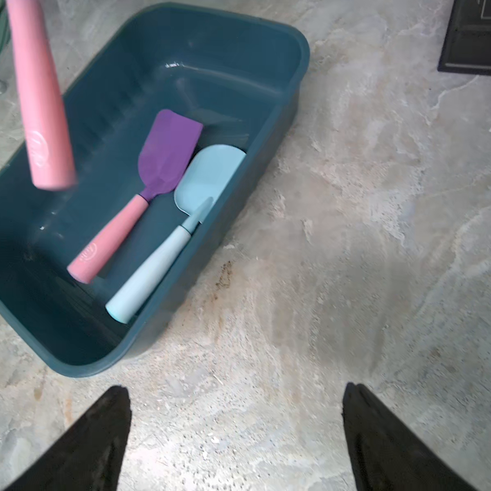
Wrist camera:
> In this image, is the purple shovel at (172, 138) less than 15 inches from the tips of the fingers? Write 1 for yes and 0 for no.
1
